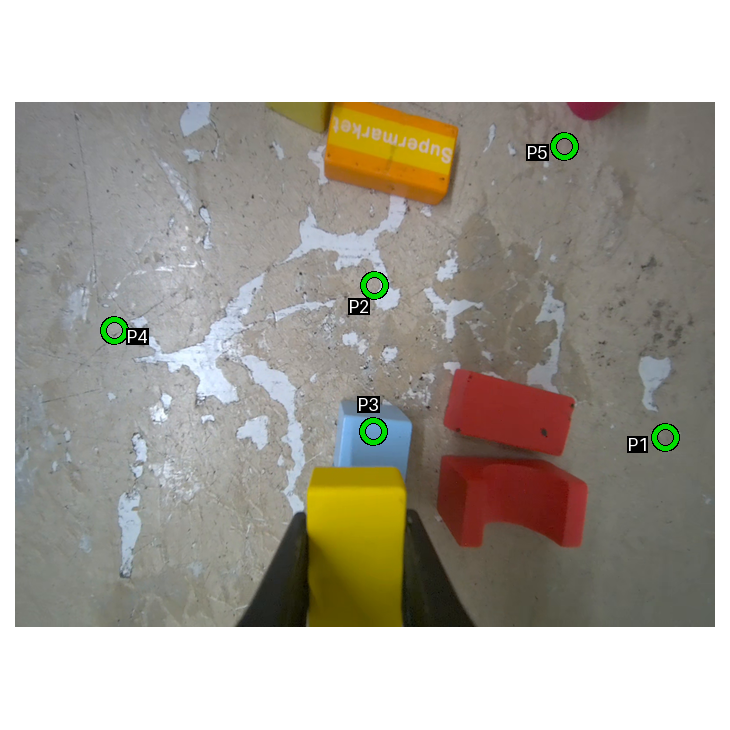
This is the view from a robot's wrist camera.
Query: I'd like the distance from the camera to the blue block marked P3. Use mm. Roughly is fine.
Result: 126 mm
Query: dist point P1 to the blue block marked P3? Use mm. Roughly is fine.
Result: 184 mm
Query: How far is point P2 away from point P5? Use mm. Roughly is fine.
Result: 123 mm
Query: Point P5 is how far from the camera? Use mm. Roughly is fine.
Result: 161 mm
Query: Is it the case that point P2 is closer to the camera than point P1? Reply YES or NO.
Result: YES
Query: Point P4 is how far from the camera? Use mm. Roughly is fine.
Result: 133 mm
